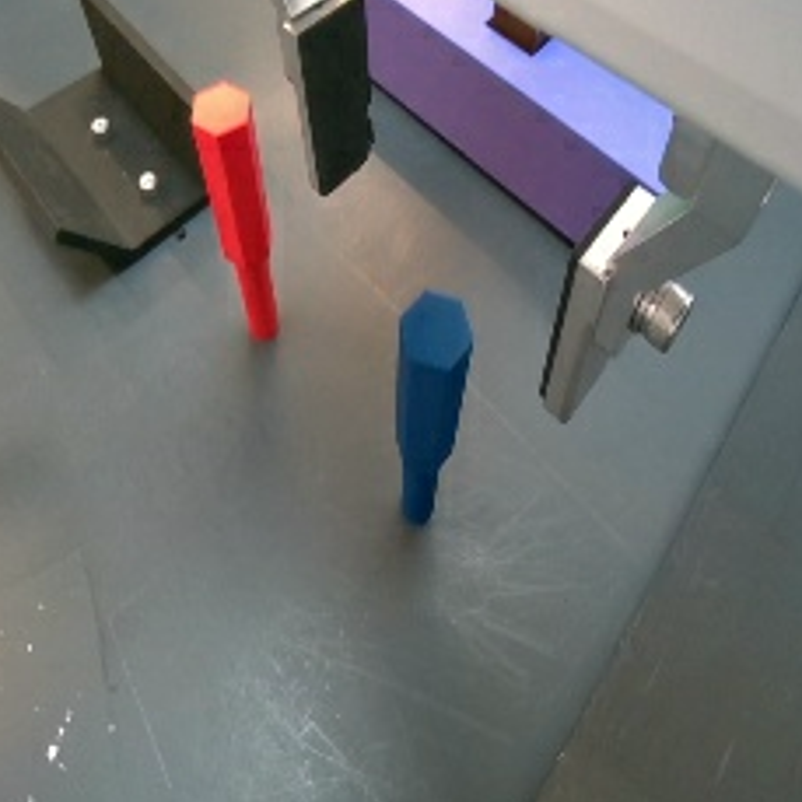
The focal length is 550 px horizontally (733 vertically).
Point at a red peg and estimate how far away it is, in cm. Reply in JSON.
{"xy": [222, 113], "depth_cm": 19.7}
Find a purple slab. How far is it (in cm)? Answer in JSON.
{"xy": [558, 131], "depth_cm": 28.2}
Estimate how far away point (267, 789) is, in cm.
19.8
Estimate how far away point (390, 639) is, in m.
0.222
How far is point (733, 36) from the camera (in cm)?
6.1
